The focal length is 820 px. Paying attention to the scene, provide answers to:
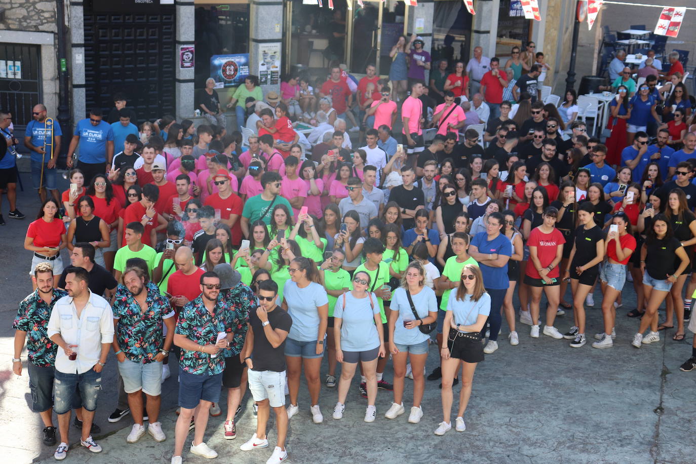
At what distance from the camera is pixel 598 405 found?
8.41 metres

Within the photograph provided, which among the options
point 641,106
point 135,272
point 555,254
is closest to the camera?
point 135,272

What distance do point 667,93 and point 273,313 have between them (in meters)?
14.8

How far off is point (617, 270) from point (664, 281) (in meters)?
0.57

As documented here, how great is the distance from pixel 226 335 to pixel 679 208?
19.0ft

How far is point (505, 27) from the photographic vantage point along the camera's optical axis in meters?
21.5

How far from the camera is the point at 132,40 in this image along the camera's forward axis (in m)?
15.5

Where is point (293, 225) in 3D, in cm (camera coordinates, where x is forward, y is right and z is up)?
(927, -62, 8)

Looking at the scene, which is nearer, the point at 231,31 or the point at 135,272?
the point at 135,272

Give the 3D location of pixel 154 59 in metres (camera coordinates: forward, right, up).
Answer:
(15.89, -3.75, 3.34)

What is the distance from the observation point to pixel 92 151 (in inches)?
482

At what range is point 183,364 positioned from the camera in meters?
7.01

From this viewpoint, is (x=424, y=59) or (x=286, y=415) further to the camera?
(x=424, y=59)

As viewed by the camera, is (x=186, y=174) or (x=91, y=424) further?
(x=186, y=174)

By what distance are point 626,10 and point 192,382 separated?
103 ft

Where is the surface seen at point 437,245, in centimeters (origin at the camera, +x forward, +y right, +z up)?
(955, 104, -16)

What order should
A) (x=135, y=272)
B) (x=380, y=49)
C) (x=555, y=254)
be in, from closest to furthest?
(x=135, y=272) < (x=555, y=254) < (x=380, y=49)

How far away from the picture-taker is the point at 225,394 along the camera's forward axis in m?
8.46

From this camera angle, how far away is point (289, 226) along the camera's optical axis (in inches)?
360

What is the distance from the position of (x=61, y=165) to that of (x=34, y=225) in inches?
228

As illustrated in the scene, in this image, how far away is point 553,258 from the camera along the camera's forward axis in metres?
9.70

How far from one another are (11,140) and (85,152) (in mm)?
1273

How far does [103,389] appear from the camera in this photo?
27.5ft
